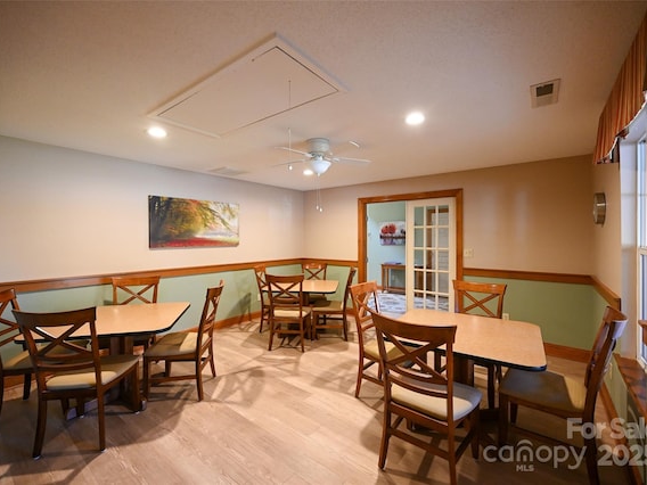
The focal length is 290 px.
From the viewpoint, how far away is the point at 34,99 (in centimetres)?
199

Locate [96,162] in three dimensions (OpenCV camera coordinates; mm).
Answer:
(-2592, -915, 3294)

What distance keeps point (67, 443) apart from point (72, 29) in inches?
99.5

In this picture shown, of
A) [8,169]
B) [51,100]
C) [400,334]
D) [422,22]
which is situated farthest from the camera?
[8,169]

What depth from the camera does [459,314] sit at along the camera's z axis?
2.55 m

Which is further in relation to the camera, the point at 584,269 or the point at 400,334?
the point at 584,269

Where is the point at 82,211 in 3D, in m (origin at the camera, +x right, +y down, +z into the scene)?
(-2.67, -0.35, 3.20)

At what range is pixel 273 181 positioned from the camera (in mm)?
4919

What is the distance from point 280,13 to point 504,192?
3.70 meters

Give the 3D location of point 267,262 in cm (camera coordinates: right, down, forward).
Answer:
(-103, 36, 528)

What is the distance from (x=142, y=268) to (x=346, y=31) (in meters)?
3.61

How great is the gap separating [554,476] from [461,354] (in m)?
0.92

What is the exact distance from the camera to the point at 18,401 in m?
2.50

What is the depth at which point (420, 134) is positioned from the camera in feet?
8.88

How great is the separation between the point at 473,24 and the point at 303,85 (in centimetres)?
94

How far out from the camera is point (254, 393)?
264 centimetres

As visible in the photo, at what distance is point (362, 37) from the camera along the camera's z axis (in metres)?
1.38

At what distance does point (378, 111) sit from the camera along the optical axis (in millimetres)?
2193

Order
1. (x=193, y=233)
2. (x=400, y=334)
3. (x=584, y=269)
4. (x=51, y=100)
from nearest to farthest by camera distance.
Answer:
1. (x=400, y=334)
2. (x=51, y=100)
3. (x=584, y=269)
4. (x=193, y=233)

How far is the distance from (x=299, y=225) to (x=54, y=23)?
4.70m

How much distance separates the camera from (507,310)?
12.7 feet

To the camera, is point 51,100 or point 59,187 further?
point 59,187
